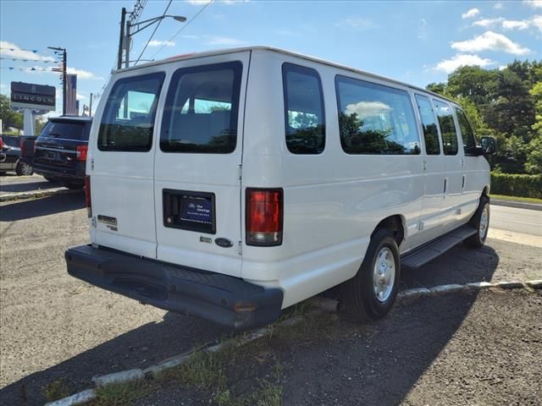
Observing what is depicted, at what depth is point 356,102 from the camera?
3.73 m

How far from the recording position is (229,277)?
9.90ft

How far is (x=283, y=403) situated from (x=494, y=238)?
6760 millimetres

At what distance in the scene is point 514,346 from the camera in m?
3.62

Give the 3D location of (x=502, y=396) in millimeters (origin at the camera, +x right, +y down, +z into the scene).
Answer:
(1557, 1301, 2939)

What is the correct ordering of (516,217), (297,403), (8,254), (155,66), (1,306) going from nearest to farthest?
1. (297,403)
2. (155,66)
3. (1,306)
4. (8,254)
5. (516,217)

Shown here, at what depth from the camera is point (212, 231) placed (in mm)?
3090

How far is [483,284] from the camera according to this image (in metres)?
4.96

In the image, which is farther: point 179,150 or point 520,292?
point 520,292

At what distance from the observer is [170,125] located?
3363 mm

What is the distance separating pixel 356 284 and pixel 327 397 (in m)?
1.13

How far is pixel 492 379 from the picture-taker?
10.3 ft

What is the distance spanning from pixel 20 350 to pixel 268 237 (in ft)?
8.63

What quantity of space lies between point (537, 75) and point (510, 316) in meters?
54.7

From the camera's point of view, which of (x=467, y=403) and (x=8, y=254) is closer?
(x=467, y=403)

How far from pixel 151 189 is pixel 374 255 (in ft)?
6.55

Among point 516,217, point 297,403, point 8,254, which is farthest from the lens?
point 516,217

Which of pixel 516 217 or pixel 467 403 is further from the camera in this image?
pixel 516 217

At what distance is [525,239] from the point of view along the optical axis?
8117mm

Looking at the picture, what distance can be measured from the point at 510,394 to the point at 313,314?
1.63 meters

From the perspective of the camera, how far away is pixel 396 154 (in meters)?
4.17

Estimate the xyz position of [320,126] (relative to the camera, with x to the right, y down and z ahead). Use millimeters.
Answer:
(369, -571, 3260)

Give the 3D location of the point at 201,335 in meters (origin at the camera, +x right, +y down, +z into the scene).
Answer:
(-0.62, 1.19, 3.92)
